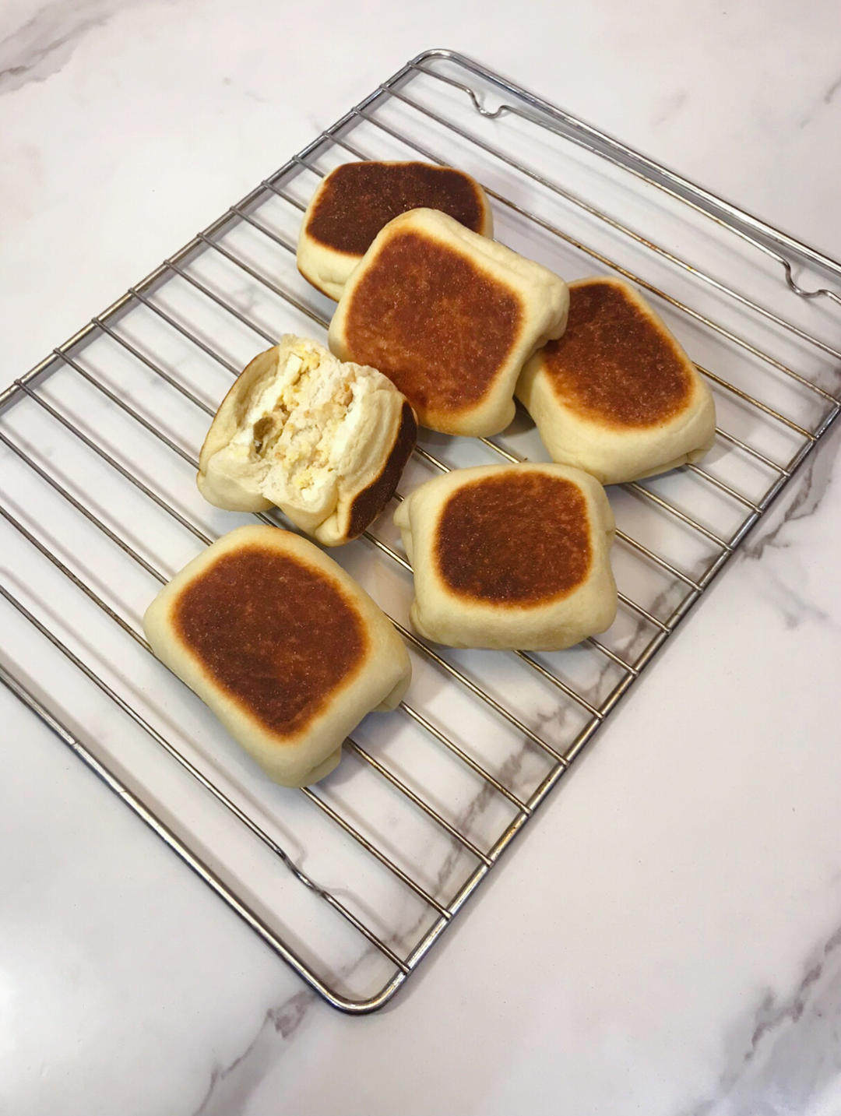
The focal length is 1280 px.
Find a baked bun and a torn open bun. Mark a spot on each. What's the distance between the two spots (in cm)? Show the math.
Baked bun: at (279, 647), depth ≈ 43.4 cm
Torn open bun: at (309, 441), depth ≈ 46.7 cm
Difference across the image ≈ 7.3 cm
Depth difference = 46.7 - 43.4 = 3.3 cm
Total distance = √(difference across the image² + depth difference²) = √(7.3² + 3.3²) = 8.0 cm
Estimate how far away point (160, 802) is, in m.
0.448
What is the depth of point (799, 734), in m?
0.454
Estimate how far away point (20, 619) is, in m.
0.480
